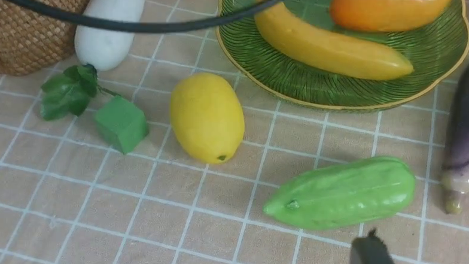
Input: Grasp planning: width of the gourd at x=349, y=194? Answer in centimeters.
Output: 5.1
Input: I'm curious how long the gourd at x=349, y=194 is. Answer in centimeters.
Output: 12.6
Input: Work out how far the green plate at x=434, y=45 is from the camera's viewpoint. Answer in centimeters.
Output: 54.6
